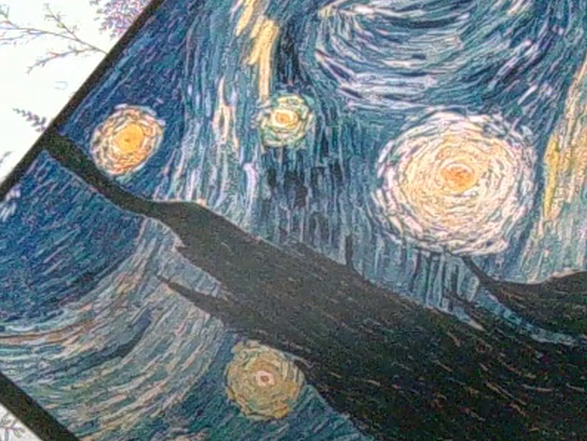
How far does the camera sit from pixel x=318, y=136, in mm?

Roughly 126 millimetres.

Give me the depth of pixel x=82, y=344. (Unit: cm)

About 11.8 centimetres from the camera.

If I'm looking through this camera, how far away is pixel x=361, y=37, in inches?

Somewhere near 5.1 inches.

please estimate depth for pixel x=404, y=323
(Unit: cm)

Around 10.9 centimetres.

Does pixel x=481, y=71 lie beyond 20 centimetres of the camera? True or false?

false

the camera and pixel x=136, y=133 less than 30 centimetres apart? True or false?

true

